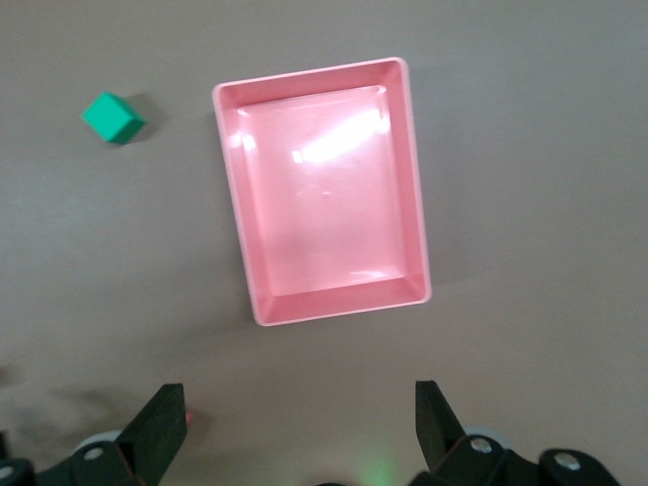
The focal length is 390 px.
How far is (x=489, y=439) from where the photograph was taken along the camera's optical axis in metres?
0.104

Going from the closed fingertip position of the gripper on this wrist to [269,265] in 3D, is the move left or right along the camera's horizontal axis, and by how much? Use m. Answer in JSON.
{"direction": "left", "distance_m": 0.080}

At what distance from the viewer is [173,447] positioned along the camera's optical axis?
5.33 inches

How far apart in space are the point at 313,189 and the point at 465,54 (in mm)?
300

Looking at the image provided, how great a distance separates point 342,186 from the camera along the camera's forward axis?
1.990ft

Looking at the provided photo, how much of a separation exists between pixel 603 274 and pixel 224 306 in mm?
629

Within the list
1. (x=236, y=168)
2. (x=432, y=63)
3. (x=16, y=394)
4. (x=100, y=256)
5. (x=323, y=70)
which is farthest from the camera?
(x=16, y=394)

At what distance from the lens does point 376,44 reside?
1.865 feet

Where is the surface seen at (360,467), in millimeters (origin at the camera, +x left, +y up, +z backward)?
(-62, -402, -702)

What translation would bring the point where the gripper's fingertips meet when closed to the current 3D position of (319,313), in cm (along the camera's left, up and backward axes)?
(-0.1, -3.7, -39.0)

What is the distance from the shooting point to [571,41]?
57.3 cm

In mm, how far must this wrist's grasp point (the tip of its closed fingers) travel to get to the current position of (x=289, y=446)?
608

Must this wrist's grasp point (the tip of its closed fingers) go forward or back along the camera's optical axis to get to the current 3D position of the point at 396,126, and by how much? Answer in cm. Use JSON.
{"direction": "forward", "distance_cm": 39.1}

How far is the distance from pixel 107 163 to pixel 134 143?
5.2 cm

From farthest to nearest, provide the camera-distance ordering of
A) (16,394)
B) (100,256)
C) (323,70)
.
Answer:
(16,394)
(100,256)
(323,70)

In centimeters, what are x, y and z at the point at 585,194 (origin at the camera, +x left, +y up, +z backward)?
(-41.2, 7.9, -61.7)

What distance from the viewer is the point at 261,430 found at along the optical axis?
684 millimetres

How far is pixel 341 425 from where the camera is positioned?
685 mm

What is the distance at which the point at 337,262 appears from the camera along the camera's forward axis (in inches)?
24.84

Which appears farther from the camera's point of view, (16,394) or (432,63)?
(16,394)

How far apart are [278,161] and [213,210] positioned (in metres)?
0.128

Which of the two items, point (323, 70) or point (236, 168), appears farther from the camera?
point (236, 168)

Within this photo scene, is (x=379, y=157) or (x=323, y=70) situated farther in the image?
(x=379, y=157)

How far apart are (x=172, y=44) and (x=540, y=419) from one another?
0.863 metres

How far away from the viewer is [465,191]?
61.2 centimetres

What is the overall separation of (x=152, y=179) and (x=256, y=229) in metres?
0.178

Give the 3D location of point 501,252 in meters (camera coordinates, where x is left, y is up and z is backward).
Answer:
(-0.284, -0.013, -0.632)
